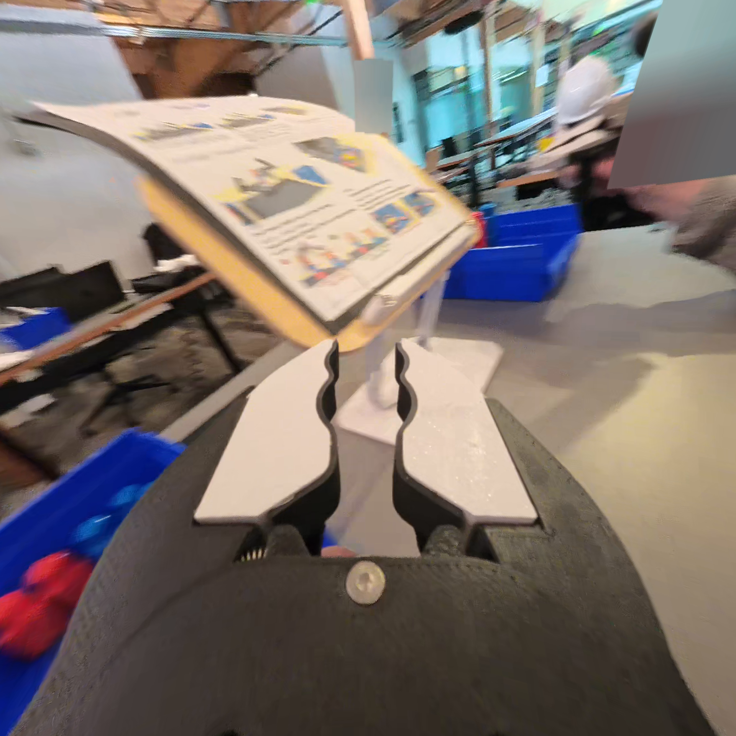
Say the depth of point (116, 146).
10.8 in
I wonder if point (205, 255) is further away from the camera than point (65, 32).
No
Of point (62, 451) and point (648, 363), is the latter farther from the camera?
No
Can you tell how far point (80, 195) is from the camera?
131.1 in
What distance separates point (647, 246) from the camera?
22.8 in
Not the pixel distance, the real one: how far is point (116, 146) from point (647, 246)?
31.8 in
